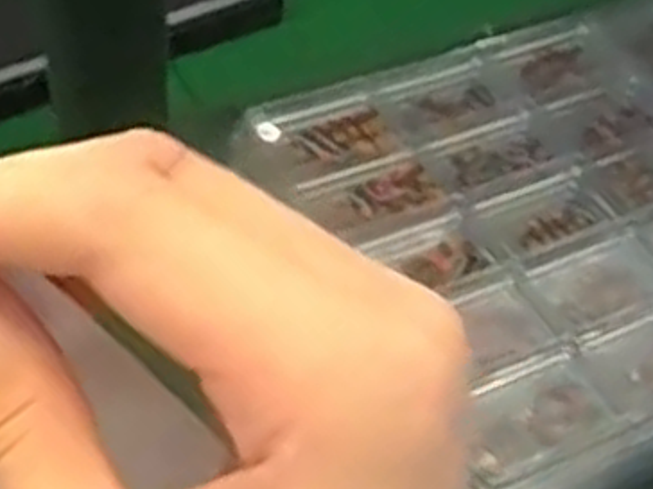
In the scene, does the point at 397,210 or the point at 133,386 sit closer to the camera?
the point at 133,386

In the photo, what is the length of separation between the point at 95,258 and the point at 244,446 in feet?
0.109

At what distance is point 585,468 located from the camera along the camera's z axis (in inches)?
18.21

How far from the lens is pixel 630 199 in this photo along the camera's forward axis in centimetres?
54.6

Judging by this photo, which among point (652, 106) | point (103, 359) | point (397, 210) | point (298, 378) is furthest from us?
point (652, 106)

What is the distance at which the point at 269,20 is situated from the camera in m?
0.688

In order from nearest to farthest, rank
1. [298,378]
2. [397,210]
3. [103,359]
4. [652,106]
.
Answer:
[298,378] < [103,359] < [397,210] < [652,106]

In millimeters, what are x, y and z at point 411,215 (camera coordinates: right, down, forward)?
(36, -12, 520)

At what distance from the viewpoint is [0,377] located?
0.588 ft

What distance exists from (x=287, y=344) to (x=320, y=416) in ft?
0.035

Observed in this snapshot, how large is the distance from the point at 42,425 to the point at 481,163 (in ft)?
1.307

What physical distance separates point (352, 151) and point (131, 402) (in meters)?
0.336

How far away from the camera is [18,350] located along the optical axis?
0.597 feet

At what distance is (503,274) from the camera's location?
1.645 feet

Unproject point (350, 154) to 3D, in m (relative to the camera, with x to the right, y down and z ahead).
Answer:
(0.011, -0.039, 0.540)

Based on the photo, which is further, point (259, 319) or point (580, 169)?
point (580, 169)

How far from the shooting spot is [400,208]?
522mm

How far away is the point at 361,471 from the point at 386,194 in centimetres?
36.5

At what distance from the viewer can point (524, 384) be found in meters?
0.475

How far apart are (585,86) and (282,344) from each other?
0.454 meters

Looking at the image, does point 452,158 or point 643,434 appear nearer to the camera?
point 643,434

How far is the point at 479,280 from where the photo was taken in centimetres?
49.8

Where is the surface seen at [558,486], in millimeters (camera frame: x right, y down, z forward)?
(88, 91, 460)
